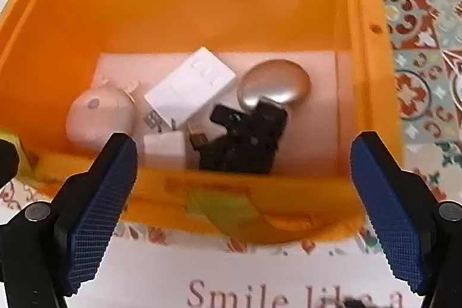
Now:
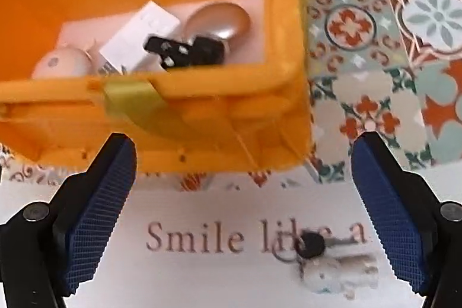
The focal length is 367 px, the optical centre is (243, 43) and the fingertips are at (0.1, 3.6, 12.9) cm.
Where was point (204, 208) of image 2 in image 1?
[250, 270]
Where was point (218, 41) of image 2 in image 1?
[281, 108]
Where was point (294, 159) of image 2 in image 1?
[346, 232]
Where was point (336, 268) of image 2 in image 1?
out of view
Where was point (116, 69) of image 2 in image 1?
[164, 120]
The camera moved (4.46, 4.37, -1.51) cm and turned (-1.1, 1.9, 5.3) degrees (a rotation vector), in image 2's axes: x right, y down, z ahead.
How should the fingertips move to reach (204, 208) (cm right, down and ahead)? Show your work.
In image 1: (250, 270)
Lens distortion: too large to triangulate
Depth ≈ 27.0 cm
Right of the camera ≈ -3.1 cm
Down from the camera ≈ 13.1 cm
Offset = (right, down, depth) − fingertips = (-3.1, 13.1, 27.0) − (0.1, 3.6, 12.9) = (-3.2, 9.5, 14.1) cm
Between the fingers? no
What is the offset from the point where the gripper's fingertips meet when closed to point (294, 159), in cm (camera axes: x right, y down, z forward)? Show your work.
In image 1: (346, 232)
Lens distortion: too large to triangulate
Depth ≈ 26.3 cm
Right of the camera ≈ 3.8 cm
Down from the camera ≈ 8.7 cm
Offset = (right, down, depth) − fingertips = (3.8, 8.7, 26.3) − (0.1, 3.6, 12.9) = (3.7, 5.1, 13.4) cm
Between the fingers? no
